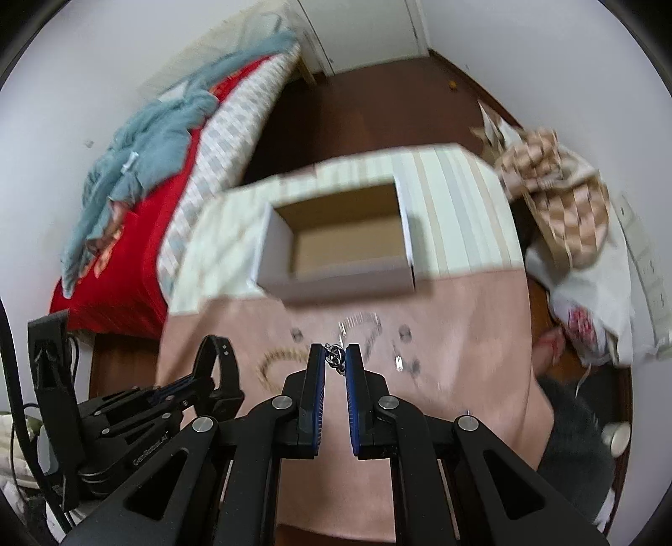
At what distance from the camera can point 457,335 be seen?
0.257 m

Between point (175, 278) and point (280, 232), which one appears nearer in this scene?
point (280, 232)

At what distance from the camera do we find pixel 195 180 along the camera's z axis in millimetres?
567

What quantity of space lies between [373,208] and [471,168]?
0.172 metres

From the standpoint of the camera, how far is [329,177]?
419mm

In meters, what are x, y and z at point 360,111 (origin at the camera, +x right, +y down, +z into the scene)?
(0.150, -1.026, 1.274)

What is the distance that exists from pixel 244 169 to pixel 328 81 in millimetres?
1670

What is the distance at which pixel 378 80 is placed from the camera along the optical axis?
4.627ft

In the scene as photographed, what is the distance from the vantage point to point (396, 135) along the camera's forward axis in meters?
1.084

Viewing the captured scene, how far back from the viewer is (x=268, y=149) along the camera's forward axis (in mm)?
1380

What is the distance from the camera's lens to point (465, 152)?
33.9cm

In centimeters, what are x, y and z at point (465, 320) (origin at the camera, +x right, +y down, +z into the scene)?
(14.5, 4.0, 26.0)

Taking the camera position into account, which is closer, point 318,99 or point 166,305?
point 166,305

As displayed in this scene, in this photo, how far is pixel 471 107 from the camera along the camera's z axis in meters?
1.018

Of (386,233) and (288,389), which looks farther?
(386,233)

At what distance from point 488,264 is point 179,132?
895 millimetres

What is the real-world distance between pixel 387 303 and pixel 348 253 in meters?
0.089
